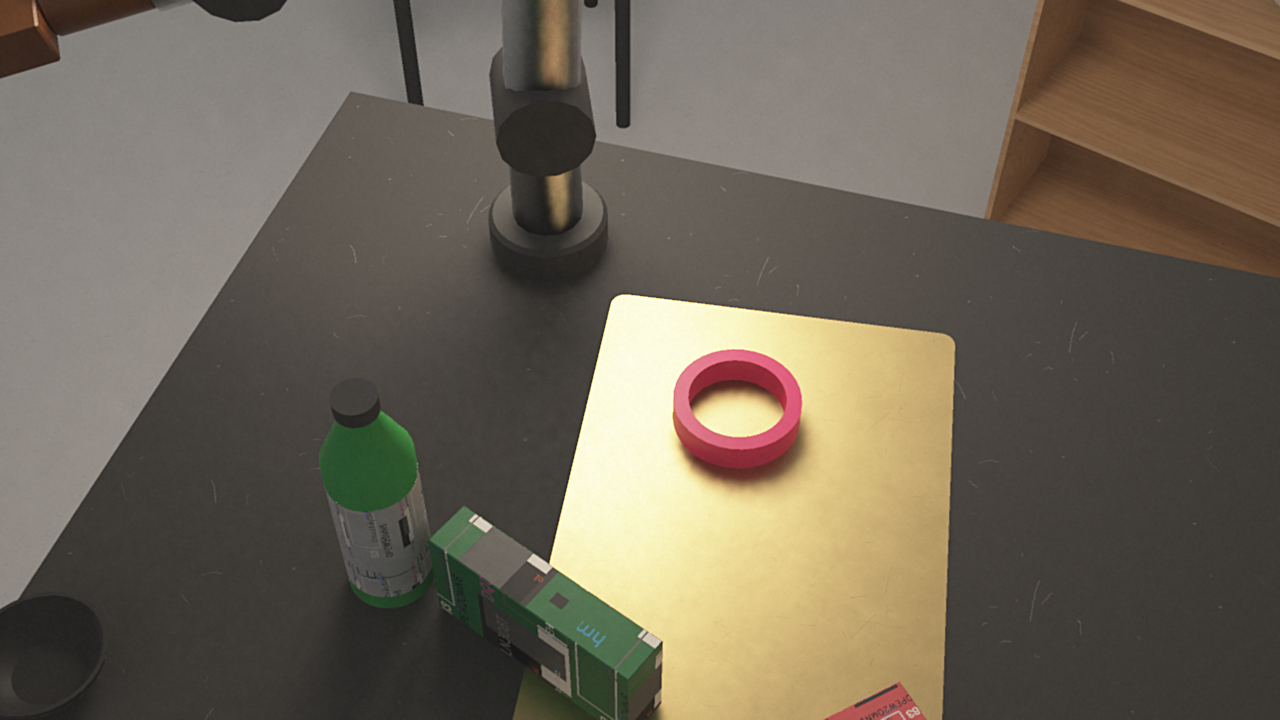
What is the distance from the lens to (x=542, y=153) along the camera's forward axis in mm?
1171

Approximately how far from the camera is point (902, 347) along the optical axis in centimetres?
122.3

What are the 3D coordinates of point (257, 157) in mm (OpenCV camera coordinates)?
(-706, -374, 2778)

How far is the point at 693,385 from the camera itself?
1175 mm

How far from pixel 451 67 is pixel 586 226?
5.836 feet

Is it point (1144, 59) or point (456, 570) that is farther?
point (1144, 59)

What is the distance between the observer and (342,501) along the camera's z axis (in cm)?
97.0

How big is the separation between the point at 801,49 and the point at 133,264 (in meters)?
1.34

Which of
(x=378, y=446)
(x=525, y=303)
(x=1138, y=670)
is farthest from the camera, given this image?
(x=525, y=303)

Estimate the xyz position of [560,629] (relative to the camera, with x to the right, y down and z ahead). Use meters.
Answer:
(-0.050, 0.171, 0.956)

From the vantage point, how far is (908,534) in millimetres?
1105

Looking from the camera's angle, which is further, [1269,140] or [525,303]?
[1269,140]

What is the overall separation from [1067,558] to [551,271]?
1.549ft

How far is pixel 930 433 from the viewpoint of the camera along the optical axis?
1.17 metres

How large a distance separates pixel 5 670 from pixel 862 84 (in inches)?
87.26

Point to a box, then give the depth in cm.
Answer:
[546, 620], 96.0 cm

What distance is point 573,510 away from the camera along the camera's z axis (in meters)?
1.12

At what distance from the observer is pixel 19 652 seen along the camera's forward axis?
1032 mm
